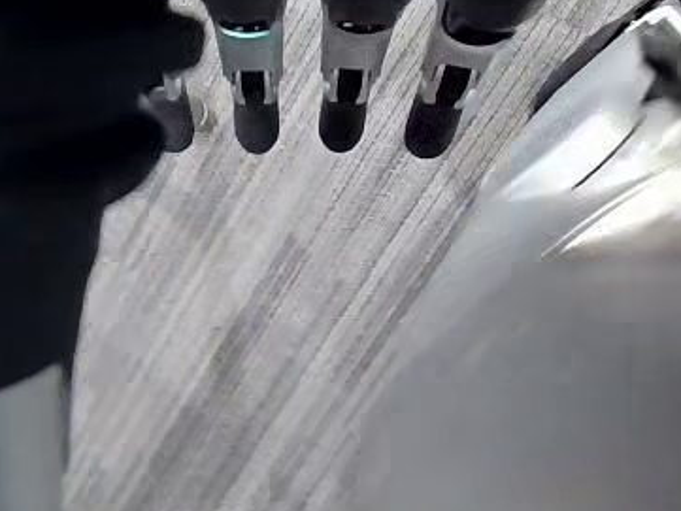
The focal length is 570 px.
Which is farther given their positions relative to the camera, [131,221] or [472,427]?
[131,221]

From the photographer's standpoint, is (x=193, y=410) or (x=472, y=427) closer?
(x=472, y=427)

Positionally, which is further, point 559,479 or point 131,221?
point 131,221

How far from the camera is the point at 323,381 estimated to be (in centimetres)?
63.2

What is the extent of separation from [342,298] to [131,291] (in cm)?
26.1

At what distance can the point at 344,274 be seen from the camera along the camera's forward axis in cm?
62.3

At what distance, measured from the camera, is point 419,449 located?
0.184 metres

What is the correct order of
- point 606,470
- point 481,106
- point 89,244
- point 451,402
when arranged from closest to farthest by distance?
point 89,244
point 606,470
point 451,402
point 481,106

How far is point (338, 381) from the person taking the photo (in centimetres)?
62.8

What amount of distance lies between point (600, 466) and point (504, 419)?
2.9 centimetres

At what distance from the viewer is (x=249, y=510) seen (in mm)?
660

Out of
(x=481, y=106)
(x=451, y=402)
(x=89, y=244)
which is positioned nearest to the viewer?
(x=89, y=244)

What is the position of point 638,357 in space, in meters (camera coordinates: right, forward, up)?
(0.069, 0.147, -0.024)

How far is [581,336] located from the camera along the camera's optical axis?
0.532 ft

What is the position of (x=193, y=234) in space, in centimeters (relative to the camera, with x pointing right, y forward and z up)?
(-17.3, 65.3, 2.5)

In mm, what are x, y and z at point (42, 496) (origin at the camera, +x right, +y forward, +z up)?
(-39, 71, -32)

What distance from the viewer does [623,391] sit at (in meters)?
0.142

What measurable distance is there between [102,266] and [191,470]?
271 mm

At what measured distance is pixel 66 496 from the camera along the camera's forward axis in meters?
0.709

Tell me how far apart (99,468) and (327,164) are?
479mm

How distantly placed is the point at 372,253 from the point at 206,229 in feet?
0.634

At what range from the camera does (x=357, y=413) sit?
628mm

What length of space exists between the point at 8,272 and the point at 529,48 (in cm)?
60.2
